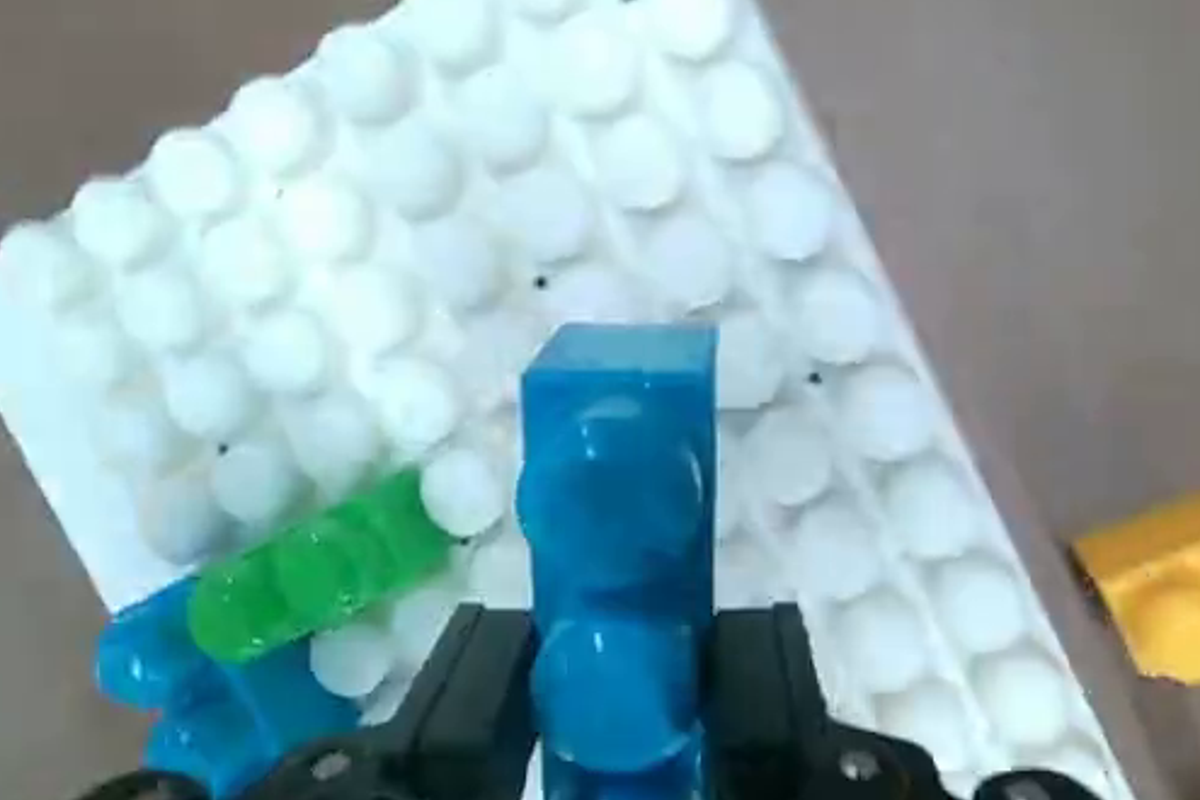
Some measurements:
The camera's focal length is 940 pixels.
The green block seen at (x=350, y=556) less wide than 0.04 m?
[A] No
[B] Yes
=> B
